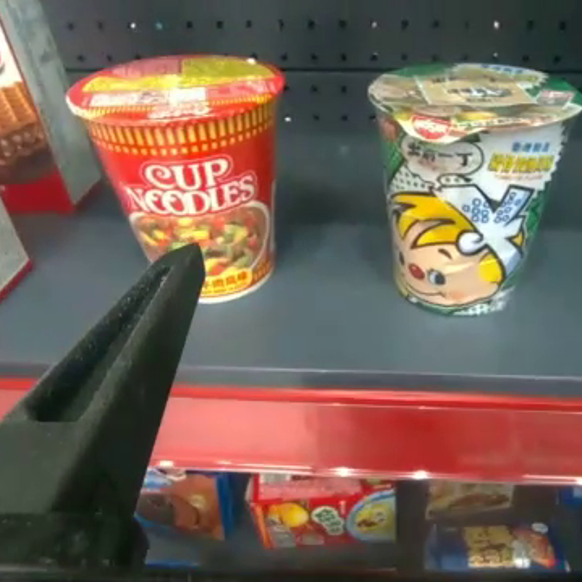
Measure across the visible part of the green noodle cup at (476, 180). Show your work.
True size ≈ 12.3 cm
Opposite edges: (476, 63), (476, 314)
Apparent size = 314 - 63 = 251 px
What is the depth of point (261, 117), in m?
0.230
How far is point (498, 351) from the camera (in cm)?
24.7
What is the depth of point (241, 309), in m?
0.273
